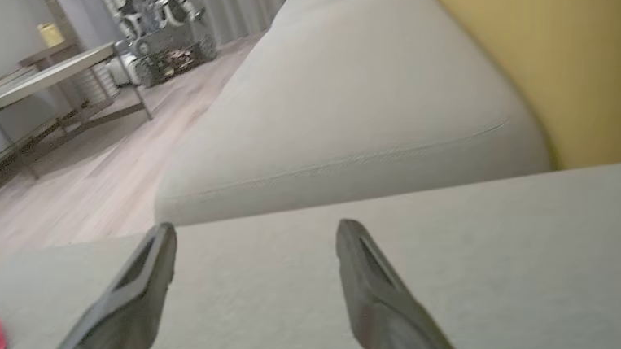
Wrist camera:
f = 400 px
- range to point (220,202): 56.4 centimeters
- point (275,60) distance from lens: 93.2 centimeters
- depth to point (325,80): 69.0 centimeters
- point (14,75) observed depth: 233.5 centimeters
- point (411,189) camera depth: 50.9 centimeters
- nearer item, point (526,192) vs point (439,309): point (439,309)
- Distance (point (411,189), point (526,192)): 18.8 centimeters
